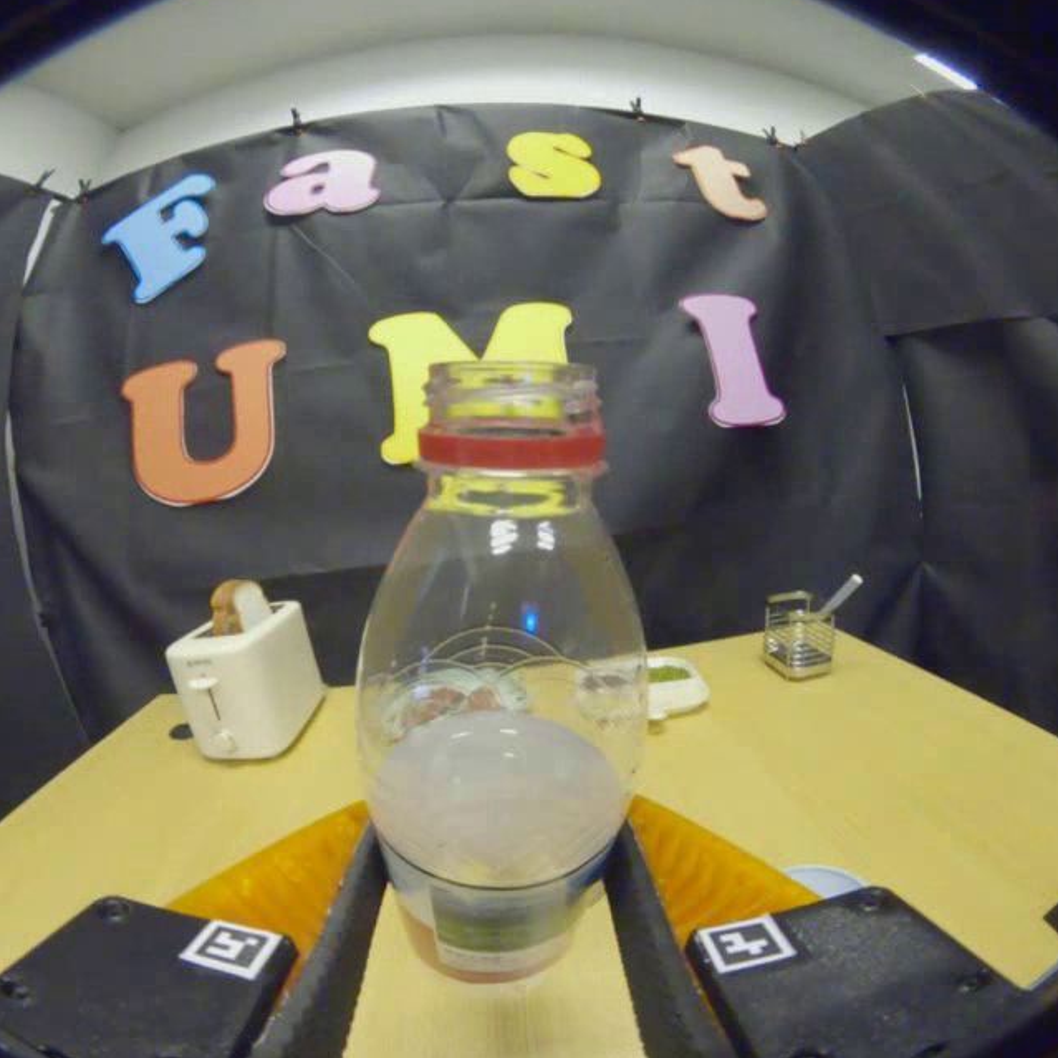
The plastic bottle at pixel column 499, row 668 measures 5 centimeters across.
